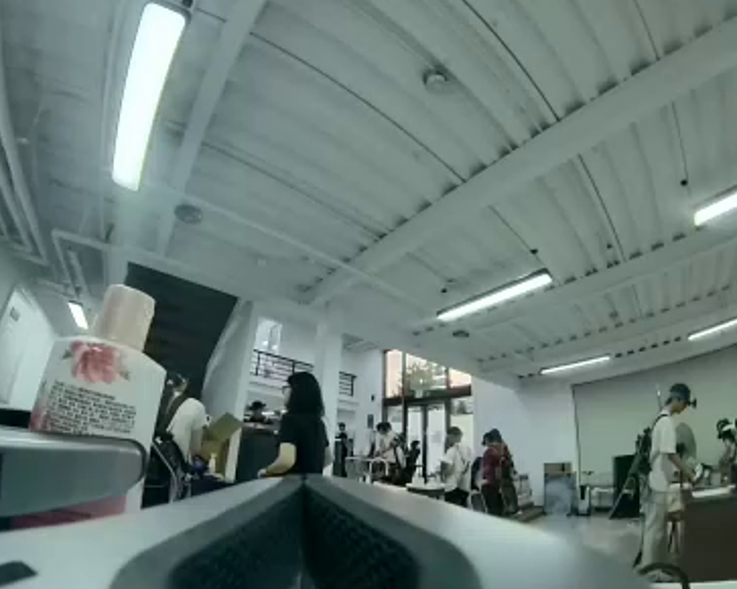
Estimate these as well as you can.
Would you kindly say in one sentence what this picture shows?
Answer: The picture shows a spacious, brightly lit room where several people are working at tables, seen from a low camera with a flower-printed bottle and gripper parts in the foreground.
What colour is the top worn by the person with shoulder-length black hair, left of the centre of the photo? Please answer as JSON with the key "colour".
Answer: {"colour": "black"}
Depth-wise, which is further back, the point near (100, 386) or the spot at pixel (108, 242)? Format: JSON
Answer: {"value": "spot at pixel (108, 242)"}
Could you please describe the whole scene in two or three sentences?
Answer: This is a wide, low view of a large indoor hall with a white ribbed ceiling, long bright lights and tall windows at the back. Several people are standing around tables and equipment, some of them wearing caps or carrying gear on their backs. Close to the camera are grey and dark gripper parts, with a labelled bottle on the left that has a flower printed on it.
